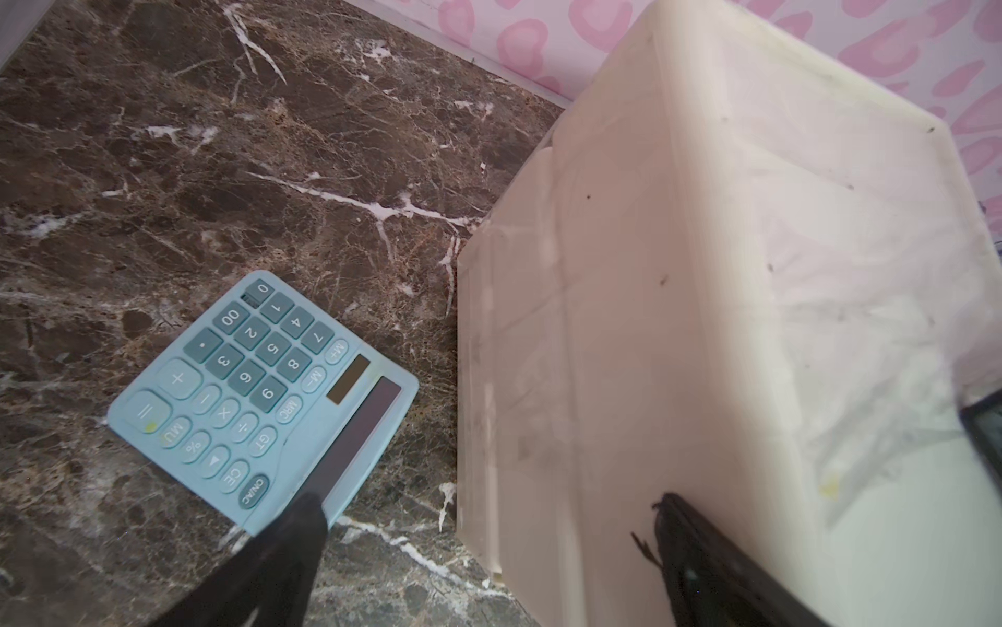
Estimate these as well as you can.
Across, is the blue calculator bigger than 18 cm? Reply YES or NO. NO
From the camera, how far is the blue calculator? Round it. It's about 21 cm away.
